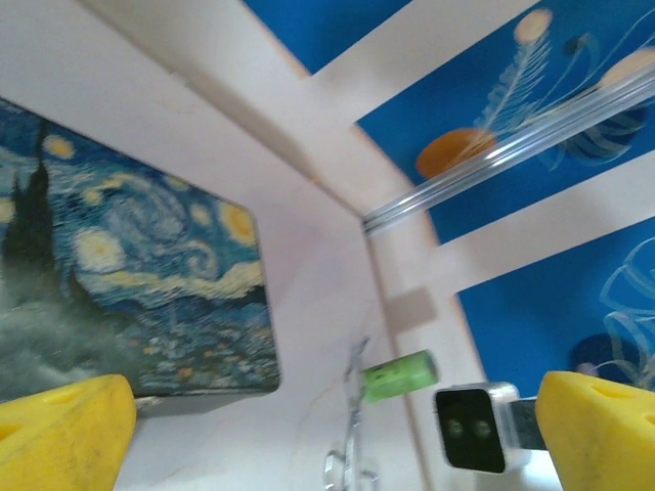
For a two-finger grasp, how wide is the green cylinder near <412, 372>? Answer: Roughly 0.048 meters.
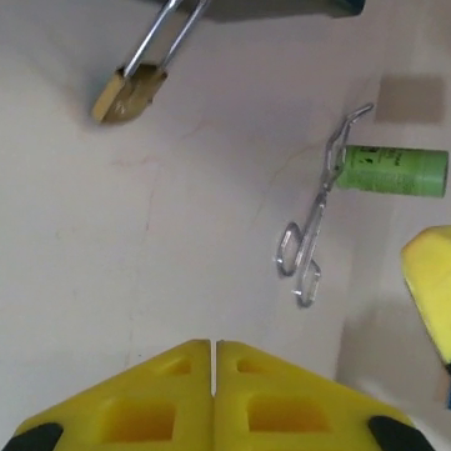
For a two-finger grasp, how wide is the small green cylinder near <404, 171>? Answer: Roughly 0.048 meters.
